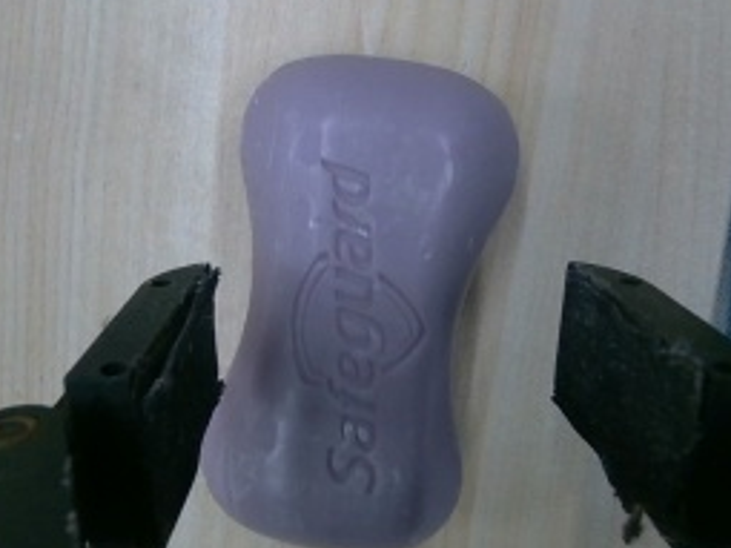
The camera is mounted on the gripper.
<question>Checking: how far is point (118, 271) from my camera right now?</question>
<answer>Its depth is about 0.140 metres.</answer>
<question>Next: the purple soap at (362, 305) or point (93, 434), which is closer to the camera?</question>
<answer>That would be point (93, 434).</answer>
